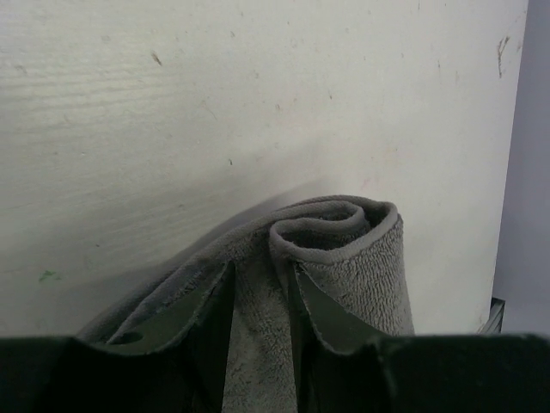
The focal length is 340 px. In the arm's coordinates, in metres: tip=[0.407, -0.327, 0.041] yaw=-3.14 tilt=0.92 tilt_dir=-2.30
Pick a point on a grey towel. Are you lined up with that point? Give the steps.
Grey towel: at (346, 238)
Where the gripper would land, going straight down: (252, 260)
Gap right in the image ≈ 0.036 m
Gap up in the image ≈ 0.009 m
Image right, in the arm's axes = (cos(yaw), sin(yaw)) = (cos(-3.14), sin(-3.14)) = (-1.000, -0.002)
Image up, in the arm's axes = (-sin(yaw), cos(yaw)) = (0.002, -1.000)
Move = gap right · image right + gap up · image up = 0.036 · (-1.000, -0.002) + 0.009 · (0.002, -1.000) = (-0.036, -0.009) m
Target = tip + move = (0.407, -0.327) + (-0.036, -0.009) = (0.371, -0.336) m
Distance to move = √((-0.036)² + (-0.009)²) = 0.037 m
Lined up (within 0.02 m)? 0.037 ≥ 0.02, so no
